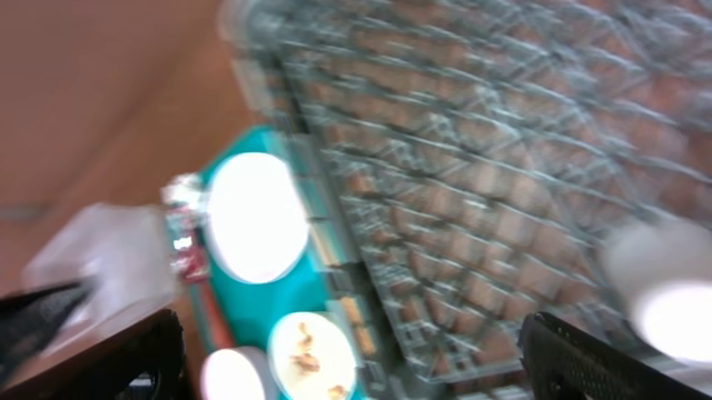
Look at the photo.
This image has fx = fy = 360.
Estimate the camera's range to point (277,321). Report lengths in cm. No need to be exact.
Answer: The depth is 53 centimeters.
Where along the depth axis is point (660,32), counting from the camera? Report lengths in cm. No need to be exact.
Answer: Its depth is about 28 centimeters.
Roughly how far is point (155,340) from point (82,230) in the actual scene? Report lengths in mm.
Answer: My estimate is 736 millimeters.
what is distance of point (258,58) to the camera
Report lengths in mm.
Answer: Close to 426 millimeters.
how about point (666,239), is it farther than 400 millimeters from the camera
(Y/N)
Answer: N
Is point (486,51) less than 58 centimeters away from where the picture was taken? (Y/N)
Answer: Y
